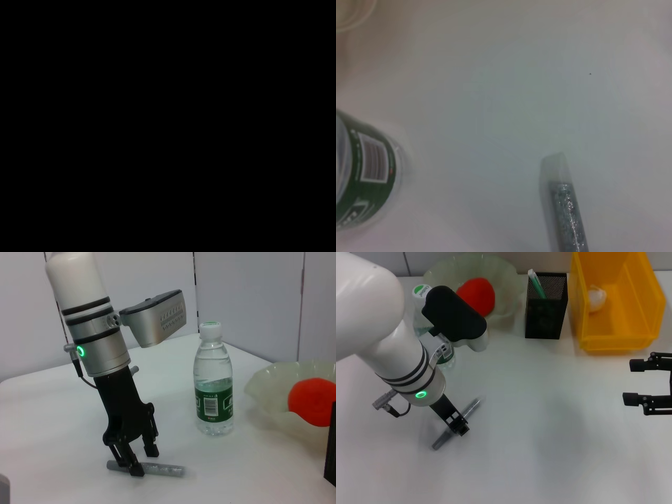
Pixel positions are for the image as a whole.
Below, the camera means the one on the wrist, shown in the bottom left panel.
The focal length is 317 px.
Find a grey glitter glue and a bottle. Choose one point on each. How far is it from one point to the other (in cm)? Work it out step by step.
Grey glitter glue: pixel (166, 469), depth: about 43.7 cm
Bottle: pixel (212, 389), depth: about 47.3 cm
Offset across the image: about 12.8 cm
Depth offset = 47.3 - 43.7 = 3.6 cm
Total distance = sqrt(offset across the image^2 + depth offset^2) = sqrt(12.8^2 + 3.6^2) = 13.3 cm
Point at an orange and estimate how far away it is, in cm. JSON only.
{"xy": [315, 400], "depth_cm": 48.3}
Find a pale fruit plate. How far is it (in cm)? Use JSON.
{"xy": [268, 389], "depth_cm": 57.2}
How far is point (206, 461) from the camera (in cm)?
46.0
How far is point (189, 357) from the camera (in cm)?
84.3
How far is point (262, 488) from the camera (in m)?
0.401
